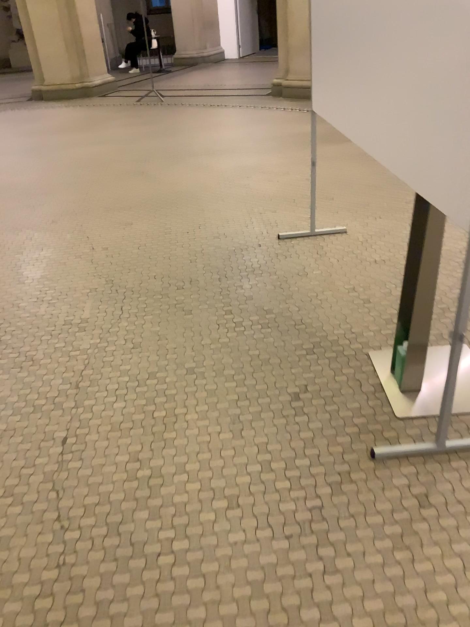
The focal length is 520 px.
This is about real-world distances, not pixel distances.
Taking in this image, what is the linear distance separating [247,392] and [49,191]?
3.22 meters

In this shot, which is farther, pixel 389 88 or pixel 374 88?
pixel 374 88

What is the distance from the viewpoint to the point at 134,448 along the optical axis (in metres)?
1.78

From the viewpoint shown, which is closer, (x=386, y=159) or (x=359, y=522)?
(x=359, y=522)

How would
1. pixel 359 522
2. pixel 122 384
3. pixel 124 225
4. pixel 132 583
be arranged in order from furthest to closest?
pixel 124 225 → pixel 122 384 → pixel 359 522 → pixel 132 583

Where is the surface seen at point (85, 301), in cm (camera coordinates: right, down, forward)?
(-78, -3, 272)

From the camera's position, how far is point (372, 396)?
1.92 metres

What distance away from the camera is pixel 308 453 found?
1708 mm

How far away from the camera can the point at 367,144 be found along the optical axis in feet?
6.45

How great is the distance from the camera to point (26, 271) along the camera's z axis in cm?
311

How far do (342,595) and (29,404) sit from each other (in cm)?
135

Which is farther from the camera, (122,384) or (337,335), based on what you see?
(337,335)

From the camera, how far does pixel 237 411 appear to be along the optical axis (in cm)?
190

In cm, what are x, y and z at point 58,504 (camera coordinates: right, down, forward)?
(-54, 61, 161)

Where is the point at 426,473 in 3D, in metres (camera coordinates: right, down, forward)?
(0.60, 0.51, 1.61)

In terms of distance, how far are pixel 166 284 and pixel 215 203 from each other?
4.15 ft

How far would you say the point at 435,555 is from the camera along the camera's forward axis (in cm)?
136

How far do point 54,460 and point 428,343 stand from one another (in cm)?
153

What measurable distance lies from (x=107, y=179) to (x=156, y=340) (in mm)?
2702

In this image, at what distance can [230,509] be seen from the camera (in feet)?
5.04

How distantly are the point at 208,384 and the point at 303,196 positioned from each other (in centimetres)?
229

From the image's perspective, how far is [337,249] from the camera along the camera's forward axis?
304 cm

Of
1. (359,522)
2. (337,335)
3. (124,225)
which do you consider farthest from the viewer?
(124,225)
